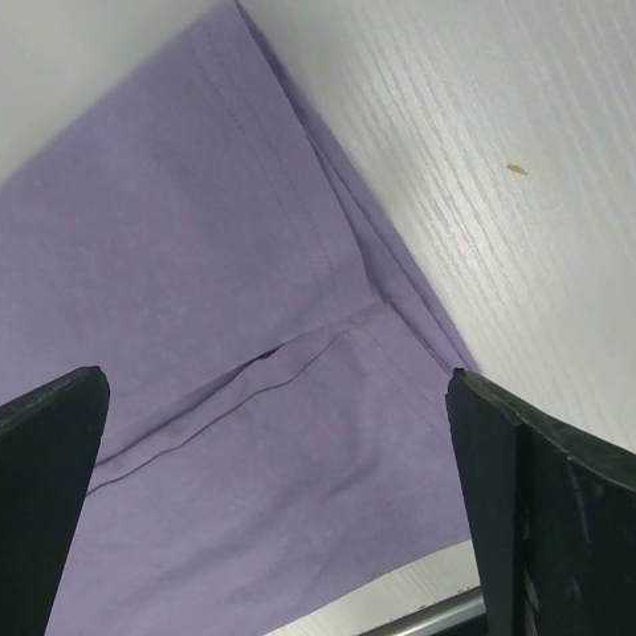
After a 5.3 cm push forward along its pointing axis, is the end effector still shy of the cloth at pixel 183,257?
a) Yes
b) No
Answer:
a
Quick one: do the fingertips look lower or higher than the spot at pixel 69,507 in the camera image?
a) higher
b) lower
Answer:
a
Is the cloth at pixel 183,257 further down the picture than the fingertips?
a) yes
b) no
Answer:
b
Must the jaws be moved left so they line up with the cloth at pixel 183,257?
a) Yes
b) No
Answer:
a
